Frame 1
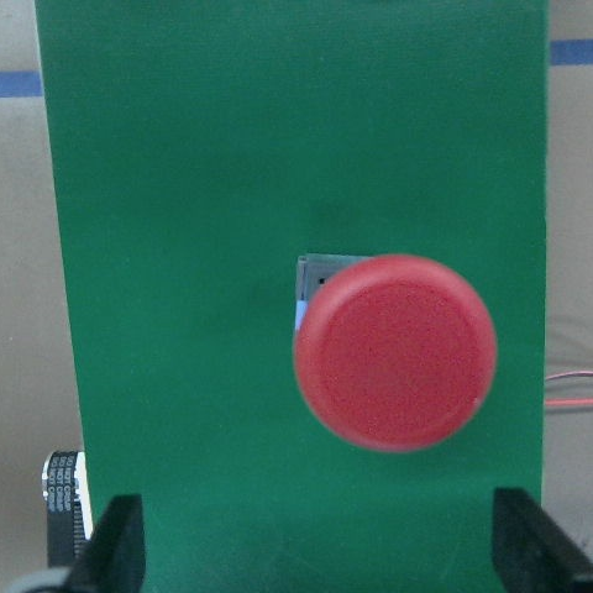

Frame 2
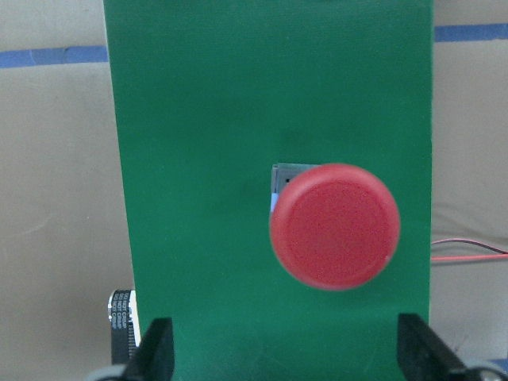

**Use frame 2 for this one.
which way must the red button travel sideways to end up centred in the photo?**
left

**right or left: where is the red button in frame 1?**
right

